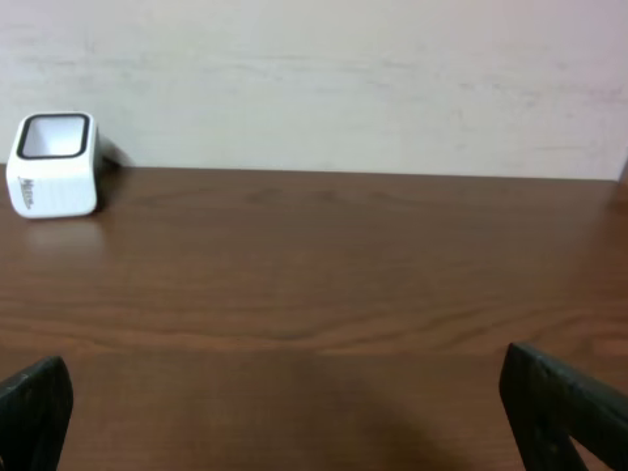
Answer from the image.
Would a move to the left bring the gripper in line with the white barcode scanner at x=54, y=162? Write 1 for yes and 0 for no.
1
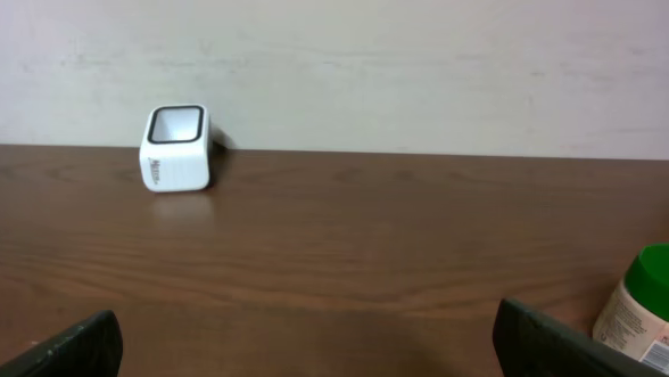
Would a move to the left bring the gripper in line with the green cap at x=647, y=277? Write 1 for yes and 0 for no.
0
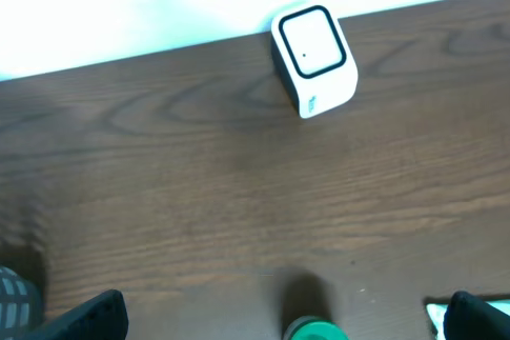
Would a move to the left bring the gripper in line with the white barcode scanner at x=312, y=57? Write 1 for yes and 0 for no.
0
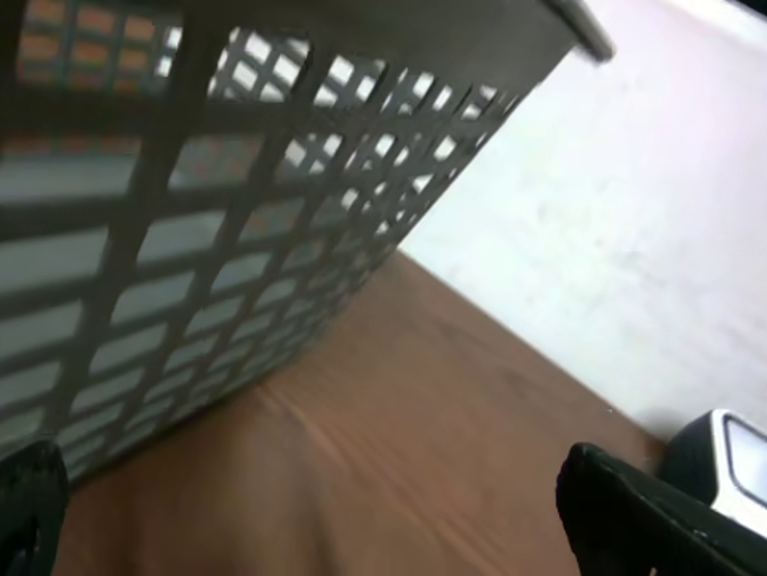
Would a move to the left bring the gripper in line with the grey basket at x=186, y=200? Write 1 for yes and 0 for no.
1
